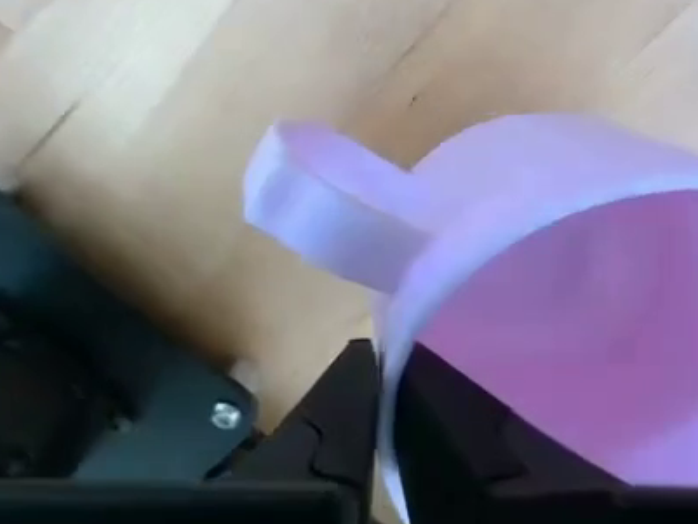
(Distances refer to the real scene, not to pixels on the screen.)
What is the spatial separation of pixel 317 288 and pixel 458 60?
3.35 inches

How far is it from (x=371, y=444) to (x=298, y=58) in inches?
5.25

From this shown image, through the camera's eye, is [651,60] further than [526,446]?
Yes

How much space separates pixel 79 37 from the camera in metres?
0.169

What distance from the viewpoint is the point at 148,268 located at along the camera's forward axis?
19.3cm

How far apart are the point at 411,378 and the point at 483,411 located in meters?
0.014

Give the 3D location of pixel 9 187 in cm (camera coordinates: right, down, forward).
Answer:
(-11.6, -2.6, 18.4)

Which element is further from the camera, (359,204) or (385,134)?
(385,134)

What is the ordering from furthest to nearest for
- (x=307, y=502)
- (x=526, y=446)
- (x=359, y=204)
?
1. (x=359, y=204)
2. (x=526, y=446)
3. (x=307, y=502)

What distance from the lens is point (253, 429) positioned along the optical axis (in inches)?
7.71

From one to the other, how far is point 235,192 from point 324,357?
0.219 ft

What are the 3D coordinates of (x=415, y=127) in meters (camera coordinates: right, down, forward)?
(0.020, -0.042, 0.177)

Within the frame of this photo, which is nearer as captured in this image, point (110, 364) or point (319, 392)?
point (319, 392)

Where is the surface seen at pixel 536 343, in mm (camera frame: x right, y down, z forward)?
(55, 24, 170)

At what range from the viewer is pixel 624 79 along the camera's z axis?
173 millimetres

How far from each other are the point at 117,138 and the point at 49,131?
0.075 ft

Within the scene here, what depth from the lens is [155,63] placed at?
171 mm

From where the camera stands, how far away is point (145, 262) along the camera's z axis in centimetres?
19.2

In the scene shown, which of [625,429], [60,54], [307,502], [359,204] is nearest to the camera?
[307,502]

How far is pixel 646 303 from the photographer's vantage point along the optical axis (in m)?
0.162

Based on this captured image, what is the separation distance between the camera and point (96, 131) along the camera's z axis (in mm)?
178

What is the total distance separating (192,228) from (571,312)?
123 mm

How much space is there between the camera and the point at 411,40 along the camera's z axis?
17.0 centimetres
